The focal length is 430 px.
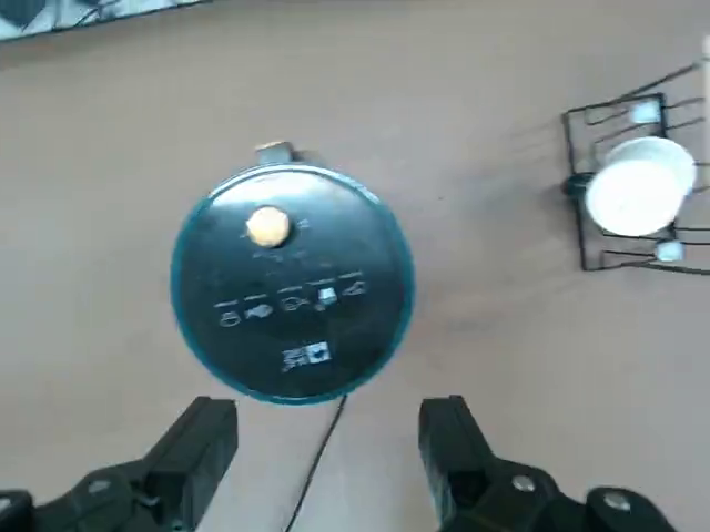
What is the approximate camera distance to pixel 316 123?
23.50 inches

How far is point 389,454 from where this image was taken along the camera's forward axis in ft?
2.154

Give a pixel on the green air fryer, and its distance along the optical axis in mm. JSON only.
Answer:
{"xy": [290, 280], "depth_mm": 362}

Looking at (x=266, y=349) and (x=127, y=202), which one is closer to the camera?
(x=266, y=349)

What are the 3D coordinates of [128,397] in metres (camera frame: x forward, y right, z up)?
(0.655, -0.354, -0.195)

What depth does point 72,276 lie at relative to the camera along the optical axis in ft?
2.076

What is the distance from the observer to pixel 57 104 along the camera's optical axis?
1.973 ft

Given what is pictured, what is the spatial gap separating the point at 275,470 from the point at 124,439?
240 millimetres

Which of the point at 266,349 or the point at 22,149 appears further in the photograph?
the point at 22,149

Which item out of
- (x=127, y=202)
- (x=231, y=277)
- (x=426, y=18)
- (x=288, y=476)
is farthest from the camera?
(x=288, y=476)

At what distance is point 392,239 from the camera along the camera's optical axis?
359 mm

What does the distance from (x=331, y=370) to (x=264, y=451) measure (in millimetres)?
368

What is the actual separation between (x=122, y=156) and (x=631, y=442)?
86.3cm

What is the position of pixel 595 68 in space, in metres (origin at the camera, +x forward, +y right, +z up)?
(0.578, 0.322, 0.276)

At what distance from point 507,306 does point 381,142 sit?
29.7 centimetres

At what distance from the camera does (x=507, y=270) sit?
0.616 meters

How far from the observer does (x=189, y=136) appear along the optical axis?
603 mm

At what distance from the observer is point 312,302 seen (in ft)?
1.195
